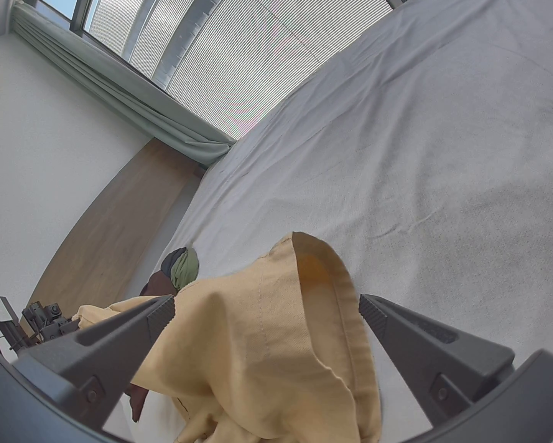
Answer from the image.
Point (x=231, y=111) lies at roughly 1134 millimetres from the camera.
From the viewpoint of this photo, point (x=320, y=111) is 475 millimetres away.
The distance of point (x=320, y=111) from point (x=231, y=111) is about 875 millimetres.
For point (x=306, y=205) versus point (x=390, y=197), the deeper object is point (x=306, y=205).
In this image, the depth of point (x=226, y=26) is roughly 750 millimetres.
Relative to the camera, point (x=155, y=150) sits at a depth of 1175 millimetres.
Measured from the camera, point (x=213, y=98) is 1073 millimetres away.
A straight line from point (x=155, y=150) to point (x=213, y=98) would be 545 millimetres long.
